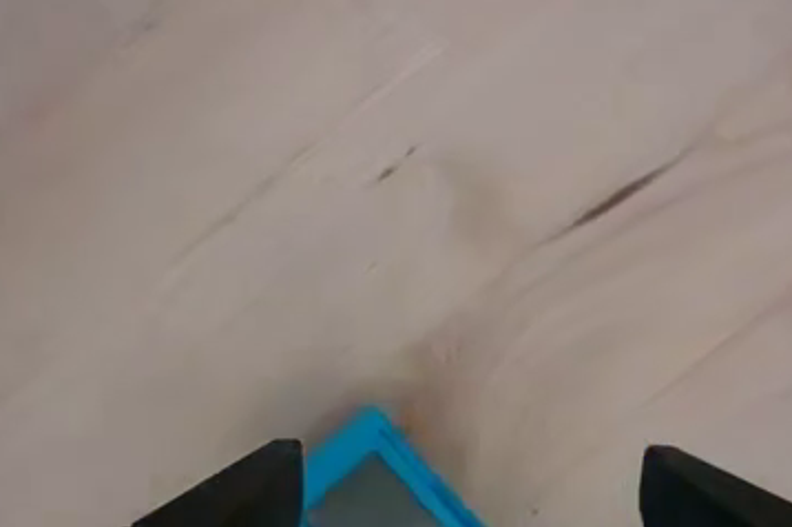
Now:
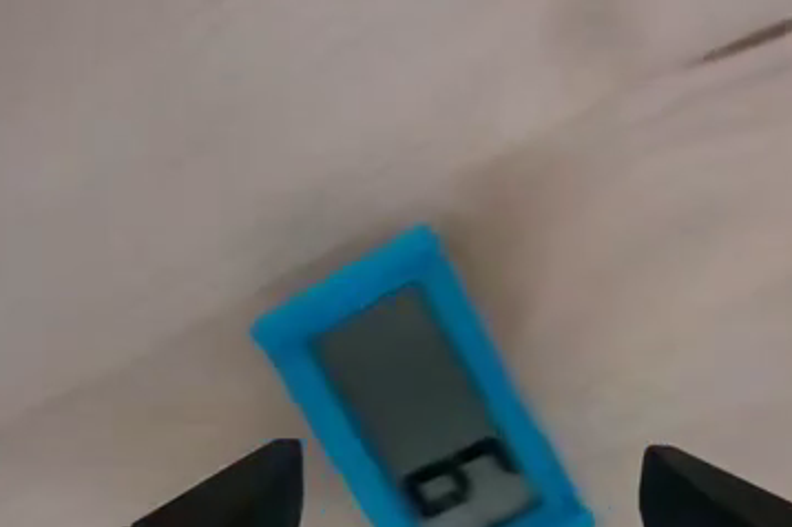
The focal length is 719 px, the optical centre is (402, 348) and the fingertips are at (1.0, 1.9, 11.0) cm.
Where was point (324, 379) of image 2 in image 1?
out of view
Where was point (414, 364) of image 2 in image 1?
[386, 516]
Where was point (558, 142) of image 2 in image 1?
[470, 311]
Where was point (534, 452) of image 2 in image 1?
out of view
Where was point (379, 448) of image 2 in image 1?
out of view
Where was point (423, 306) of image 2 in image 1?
[385, 469]
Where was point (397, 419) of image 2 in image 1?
out of view
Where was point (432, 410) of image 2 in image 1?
out of view
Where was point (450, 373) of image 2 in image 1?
[415, 519]
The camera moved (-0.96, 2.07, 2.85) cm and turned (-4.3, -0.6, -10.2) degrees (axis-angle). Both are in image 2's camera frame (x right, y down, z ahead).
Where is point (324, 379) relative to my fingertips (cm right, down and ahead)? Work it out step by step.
Same point in image 1: out of view, so can't triangulate
Depth by eye ~ 12.1 cm
Right of the camera = (x - centre x) * depth / focal length = (324 - 402) * 12.1 / 719 = -1.3 cm
Down from the camera = (y - centre y) * depth / focal length = (379 - 348) * 12.1 / 719 = 0.5 cm
Offset = (right, down, depth) - fingertips = (-1.3, 0.5, 12.1) - (1.0, 1.9, 11.0) = (-2.3, -1.4, 1.1) cm
Between the fingers? no
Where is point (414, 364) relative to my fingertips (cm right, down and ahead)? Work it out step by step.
Same point in image 1: (386, 516)
Lens distortion: small
Without the rotation = (386, 516) rotated by (4.3, 0.6, 10.2) degrees = (369, 455)
Parallax in y = 455 - 364 = 91 px
Pixels from centre = 455 - 348 = 107 px
Depth = (focal length * move down - pixels from centre * move ahead) / parallax = (719 * 2.07 - 107 * 2.85) / 91 = (1488.33 - 304.95) / 91 = 1183.38 / 91 = 13.0 cm
Right of the camera = (x - centre x) * depth / focal length = (414 - 402) * 13.0 / 719 = 0.2 cm
Down from the camera = (y - centre y) * depth / focal length = (364 - 348) * 13.0 / 719 = 0.3 cm
Offset = (right, down, depth) - fingertips = (0.2, 0.3, 13.0) - (1.0, 1.9, 11.0) = (-0.8, -1.6, 2.0) cm
Between the fingers? no
